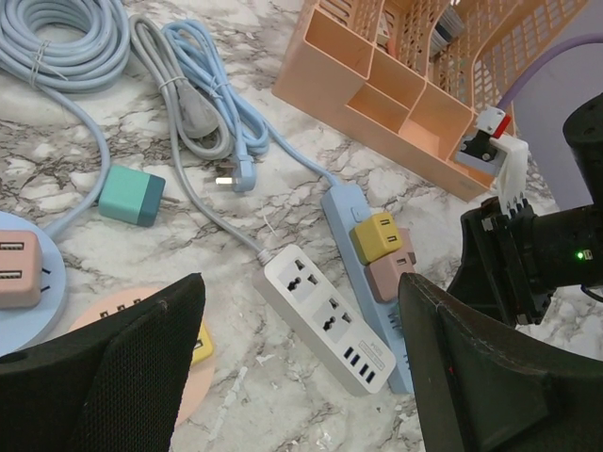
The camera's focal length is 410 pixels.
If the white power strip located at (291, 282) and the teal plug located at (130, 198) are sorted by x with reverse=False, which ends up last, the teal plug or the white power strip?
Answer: The white power strip
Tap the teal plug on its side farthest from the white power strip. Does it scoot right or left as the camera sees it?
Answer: Right
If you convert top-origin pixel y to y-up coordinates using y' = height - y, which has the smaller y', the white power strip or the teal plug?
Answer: The white power strip
